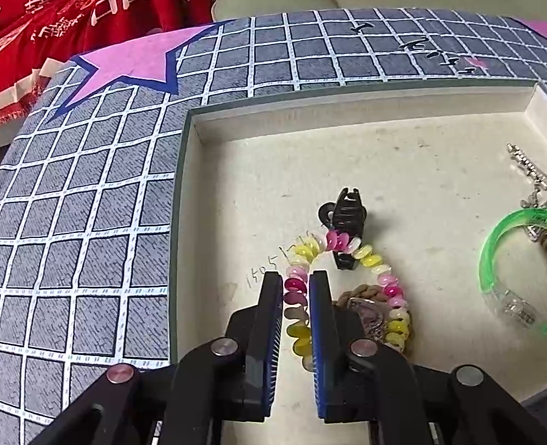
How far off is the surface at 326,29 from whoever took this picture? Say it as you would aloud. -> Thirty-three centimetres
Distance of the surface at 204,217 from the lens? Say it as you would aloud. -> Twenty centimetres
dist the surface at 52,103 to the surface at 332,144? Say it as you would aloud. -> Thirty-two centimetres
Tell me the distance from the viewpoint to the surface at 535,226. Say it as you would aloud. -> Seventeen centimetres
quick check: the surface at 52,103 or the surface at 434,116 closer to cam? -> The surface at 434,116
